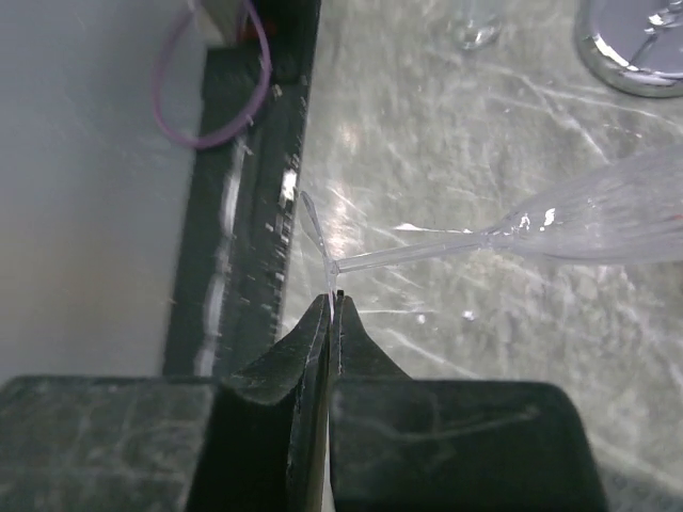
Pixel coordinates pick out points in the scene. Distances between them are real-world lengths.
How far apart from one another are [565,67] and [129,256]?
0.48 meters

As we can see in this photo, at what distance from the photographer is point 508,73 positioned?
0.42 meters

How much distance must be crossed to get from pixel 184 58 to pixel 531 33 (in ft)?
1.26

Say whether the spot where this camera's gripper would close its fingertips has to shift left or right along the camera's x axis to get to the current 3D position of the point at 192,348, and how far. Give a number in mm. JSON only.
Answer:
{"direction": "left", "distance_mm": 150}

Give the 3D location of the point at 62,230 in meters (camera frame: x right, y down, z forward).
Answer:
(-0.323, -0.026, 0.467)

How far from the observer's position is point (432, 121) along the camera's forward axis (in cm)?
42.1

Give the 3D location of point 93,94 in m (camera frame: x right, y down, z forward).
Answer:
(-0.307, -0.191, 0.497)

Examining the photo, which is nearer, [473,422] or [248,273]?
[473,422]

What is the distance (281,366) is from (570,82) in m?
0.44

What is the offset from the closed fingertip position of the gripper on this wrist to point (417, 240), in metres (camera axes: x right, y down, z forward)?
(0.070, -0.031, 0.251)

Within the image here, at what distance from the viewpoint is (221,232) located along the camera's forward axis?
432 mm

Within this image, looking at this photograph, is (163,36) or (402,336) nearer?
(402,336)

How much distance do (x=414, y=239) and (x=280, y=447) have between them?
357 mm

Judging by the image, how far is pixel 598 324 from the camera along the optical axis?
1.178 ft

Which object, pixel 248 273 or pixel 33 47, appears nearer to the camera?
pixel 248 273

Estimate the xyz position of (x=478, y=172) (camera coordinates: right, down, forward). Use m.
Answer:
(0.124, -0.078, 0.403)

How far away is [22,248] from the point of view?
1.550ft

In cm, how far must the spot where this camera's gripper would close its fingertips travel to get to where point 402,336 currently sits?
24.8

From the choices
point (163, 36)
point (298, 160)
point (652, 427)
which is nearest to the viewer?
point (652, 427)

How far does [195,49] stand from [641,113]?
474 mm

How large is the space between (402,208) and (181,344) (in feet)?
0.84

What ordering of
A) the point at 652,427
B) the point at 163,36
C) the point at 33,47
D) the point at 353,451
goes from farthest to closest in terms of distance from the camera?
the point at 33,47 > the point at 163,36 > the point at 652,427 > the point at 353,451

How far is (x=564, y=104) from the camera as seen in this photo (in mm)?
402

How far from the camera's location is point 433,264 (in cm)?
39.3

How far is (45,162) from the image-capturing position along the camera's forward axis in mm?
490

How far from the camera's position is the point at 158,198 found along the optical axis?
17.82 inches

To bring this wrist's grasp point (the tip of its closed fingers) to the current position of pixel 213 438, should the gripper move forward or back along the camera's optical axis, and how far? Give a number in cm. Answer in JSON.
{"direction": "back", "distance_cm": 11.5}
